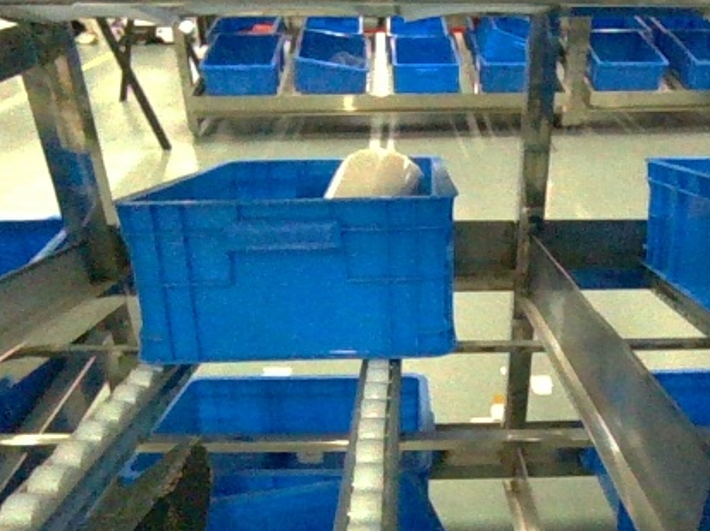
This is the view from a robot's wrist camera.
Q1. Which would the camera see as farther away: the roller shelf at [66, 454] or pixel [260, 411]?
A1. Pixel [260, 411]

Q2. So which is further, pixel [657, 475] or pixel [599, 337]?
A2. Pixel [599, 337]

Q3. Which one's further back, pixel [702, 7] or pixel [336, 258]?
A3. Pixel [702, 7]

Q4. How far away from the viewer does the smaller blue crate at [289, 256] sit, in centimetres?
A4. 66.3 cm

